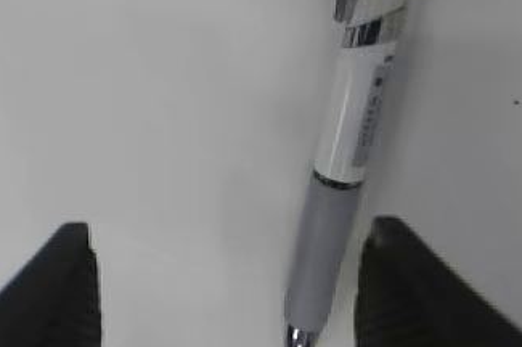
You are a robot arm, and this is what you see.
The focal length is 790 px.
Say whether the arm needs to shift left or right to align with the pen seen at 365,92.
Hmm, right.
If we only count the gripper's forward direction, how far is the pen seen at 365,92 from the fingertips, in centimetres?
5.4 cm along the approach axis.
